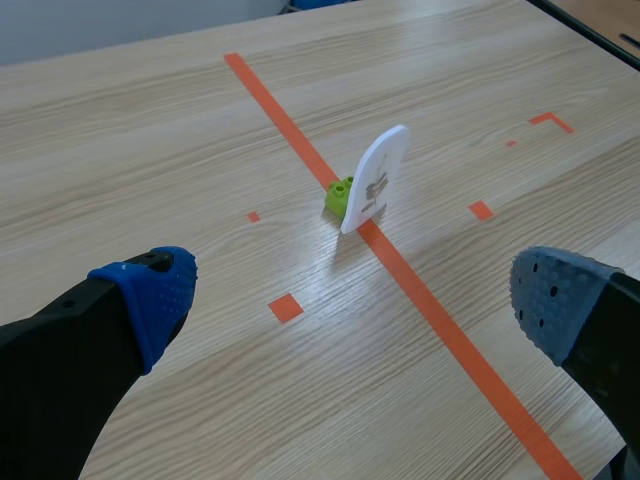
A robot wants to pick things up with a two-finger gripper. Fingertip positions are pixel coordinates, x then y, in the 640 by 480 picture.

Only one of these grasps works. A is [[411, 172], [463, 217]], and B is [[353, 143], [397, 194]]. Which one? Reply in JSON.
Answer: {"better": "B", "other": "misses"}

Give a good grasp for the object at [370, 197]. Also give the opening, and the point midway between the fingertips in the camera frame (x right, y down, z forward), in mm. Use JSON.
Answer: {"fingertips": [[356, 147], [400, 185]], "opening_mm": 49, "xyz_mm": [42, -63, 304]}

